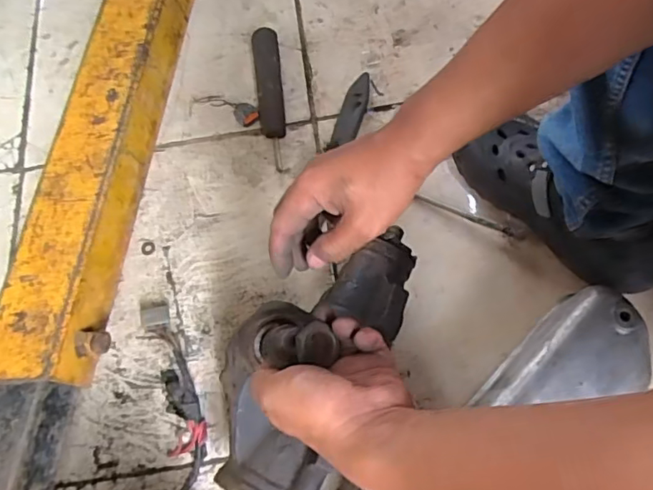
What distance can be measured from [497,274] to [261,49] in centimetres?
43.0

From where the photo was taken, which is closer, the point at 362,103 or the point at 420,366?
the point at 420,366

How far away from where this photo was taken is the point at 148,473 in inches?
23.22

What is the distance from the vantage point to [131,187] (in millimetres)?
572

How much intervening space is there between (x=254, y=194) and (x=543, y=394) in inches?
15.93

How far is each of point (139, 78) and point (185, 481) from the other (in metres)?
0.42

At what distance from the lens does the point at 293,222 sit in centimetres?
38.8

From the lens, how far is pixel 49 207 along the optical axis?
20.67 inches

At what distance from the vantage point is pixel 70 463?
60.0cm

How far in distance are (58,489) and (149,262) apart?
255mm

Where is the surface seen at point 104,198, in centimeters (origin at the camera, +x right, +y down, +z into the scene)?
(-21.2, -4.5, 52.9)

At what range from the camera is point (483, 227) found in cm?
63.3

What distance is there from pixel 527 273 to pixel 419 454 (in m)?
0.38

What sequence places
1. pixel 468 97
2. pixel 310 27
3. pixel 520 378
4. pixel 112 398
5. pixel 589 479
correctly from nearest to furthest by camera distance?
1. pixel 589 479
2. pixel 468 97
3. pixel 520 378
4. pixel 112 398
5. pixel 310 27

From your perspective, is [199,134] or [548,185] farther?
[199,134]

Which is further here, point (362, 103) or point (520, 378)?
point (362, 103)

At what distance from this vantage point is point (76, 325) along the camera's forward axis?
1.644 feet

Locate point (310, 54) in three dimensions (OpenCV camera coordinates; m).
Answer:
(-0.022, -0.270, 0.762)

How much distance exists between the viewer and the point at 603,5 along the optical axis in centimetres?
29.1

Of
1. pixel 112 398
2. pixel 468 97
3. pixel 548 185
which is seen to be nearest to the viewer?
pixel 468 97

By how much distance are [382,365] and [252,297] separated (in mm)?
297

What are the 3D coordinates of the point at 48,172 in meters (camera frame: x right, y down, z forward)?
(-0.269, -0.071, 0.539)

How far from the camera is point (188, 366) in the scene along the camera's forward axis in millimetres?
626
